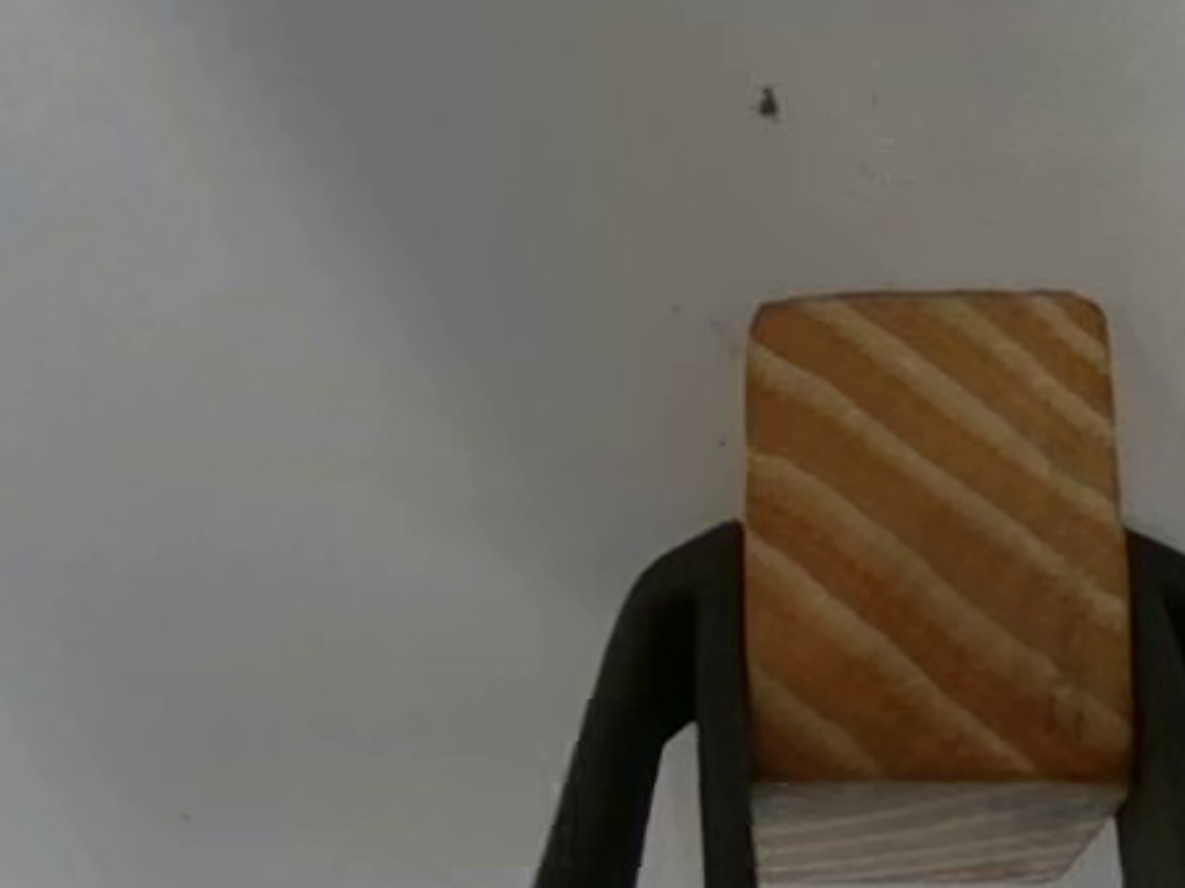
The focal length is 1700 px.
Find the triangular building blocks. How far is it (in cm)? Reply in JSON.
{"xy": [931, 482], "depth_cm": 10.5}
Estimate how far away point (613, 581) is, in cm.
12.9
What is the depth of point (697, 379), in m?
0.123
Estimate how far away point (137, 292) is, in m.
0.118
